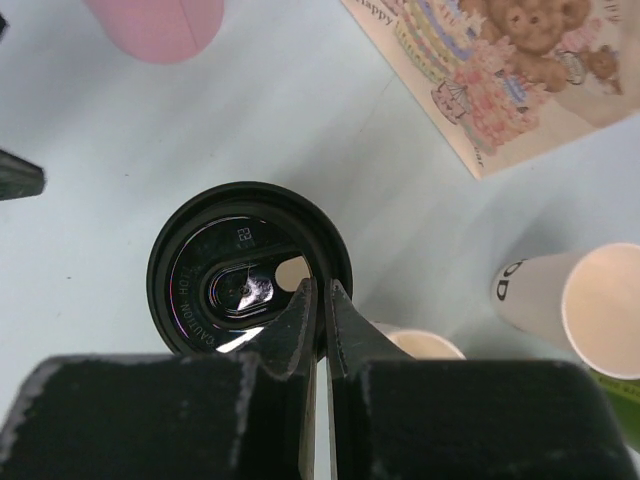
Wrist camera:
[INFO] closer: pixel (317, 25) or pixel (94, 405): Pixel (94, 405).
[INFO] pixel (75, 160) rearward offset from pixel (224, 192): 6 inches.
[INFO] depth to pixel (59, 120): 12 inches.
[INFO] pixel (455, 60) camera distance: 11 inches.
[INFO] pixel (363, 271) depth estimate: 13 inches.
